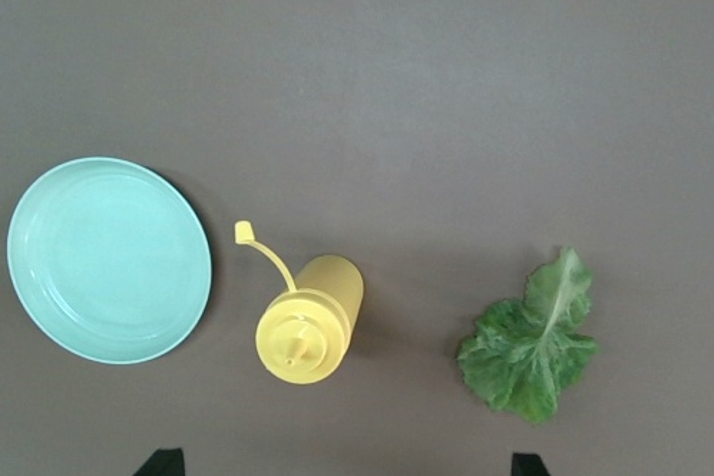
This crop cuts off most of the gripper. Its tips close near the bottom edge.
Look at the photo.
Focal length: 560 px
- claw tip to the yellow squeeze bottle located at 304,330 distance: 0.208 metres.
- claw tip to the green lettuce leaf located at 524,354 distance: 0.382 metres.
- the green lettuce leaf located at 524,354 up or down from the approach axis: Down.
